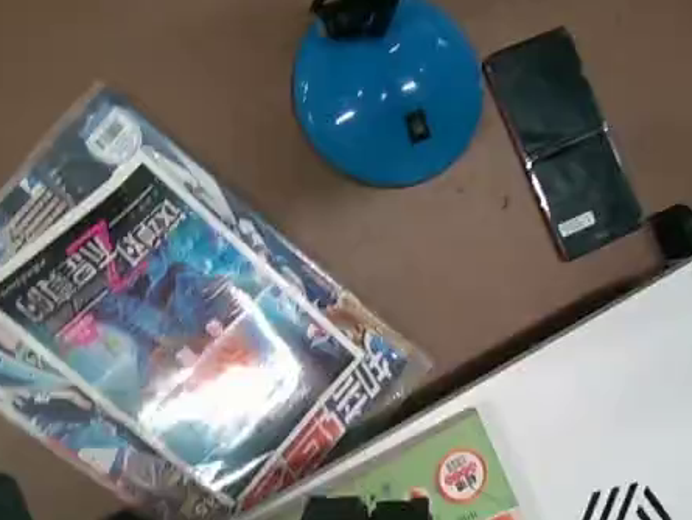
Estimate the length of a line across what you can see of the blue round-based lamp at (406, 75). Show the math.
True size ≈ 13.8 cm
Edges: (293, 75), (481, 75)
Size in pixels = 481 - 293 = 188 px
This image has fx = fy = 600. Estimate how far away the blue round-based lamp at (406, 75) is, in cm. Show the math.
Depth = focal length × true size / size in pixels = 600 × 13.8 / 188 = 44.0 cm
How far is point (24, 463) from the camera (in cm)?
41.1
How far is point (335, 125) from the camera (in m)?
0.430
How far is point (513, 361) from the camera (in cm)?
35.8
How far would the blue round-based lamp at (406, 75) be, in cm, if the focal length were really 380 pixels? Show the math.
Depth = focal length × true size / size in pixels = 380 × 13.8 / 188 = 27.9 cm
